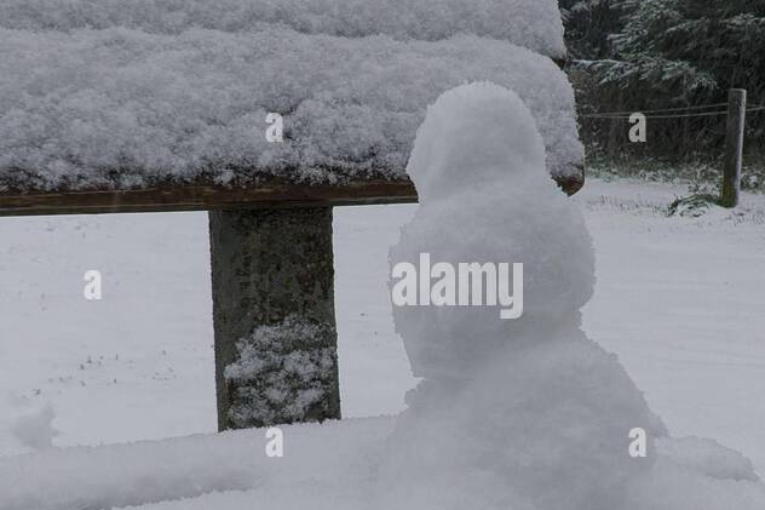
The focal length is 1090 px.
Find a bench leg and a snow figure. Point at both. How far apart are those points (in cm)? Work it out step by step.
Bench leg: at (274, 317), depth ≈ 108.5 cm
Snow figure: at (516, 341), depth ≈ 70.1 cm
Offset across the image ≈ 22.1 cm
Depth offset = 108.5 − 70.1 = 38.4 cm
Straight-line distance = √(offset across the image² + depth offset²) = √(22.1² + 38.4²) = 44.3 cm
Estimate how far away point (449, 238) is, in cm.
68.3
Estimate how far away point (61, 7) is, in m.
0.858
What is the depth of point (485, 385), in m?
0.698
